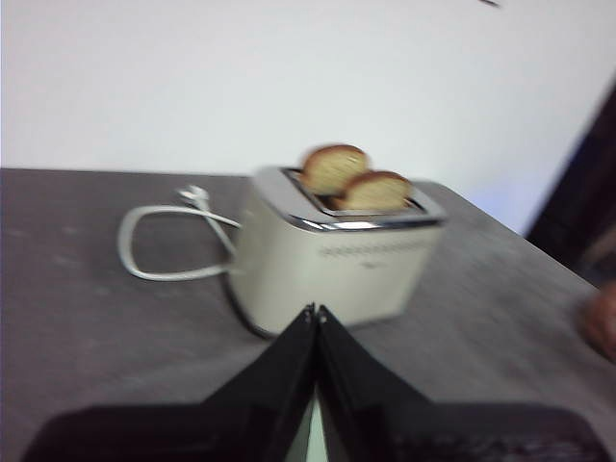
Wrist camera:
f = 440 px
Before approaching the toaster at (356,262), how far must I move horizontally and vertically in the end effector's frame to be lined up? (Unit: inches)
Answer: right 1.9, down 5.5
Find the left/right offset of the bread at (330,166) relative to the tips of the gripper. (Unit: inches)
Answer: right 0.8
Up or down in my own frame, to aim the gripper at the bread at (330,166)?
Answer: down
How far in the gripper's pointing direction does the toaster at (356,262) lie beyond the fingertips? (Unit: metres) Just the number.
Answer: 0.347
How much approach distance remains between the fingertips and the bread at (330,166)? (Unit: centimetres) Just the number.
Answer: 42.5
